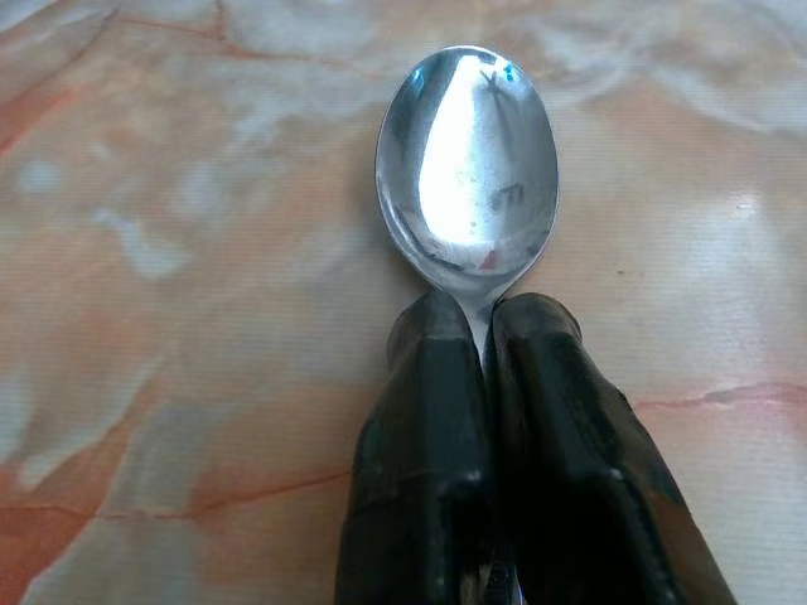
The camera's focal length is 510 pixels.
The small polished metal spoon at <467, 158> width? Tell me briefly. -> The width across the small polished metal spoon at <467, 158> works out to 4.9 cm.
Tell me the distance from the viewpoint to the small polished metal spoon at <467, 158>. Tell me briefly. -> Along the camera's viewing axis, the small polished metal spoon at <467, 158> is 12.2 cm out.
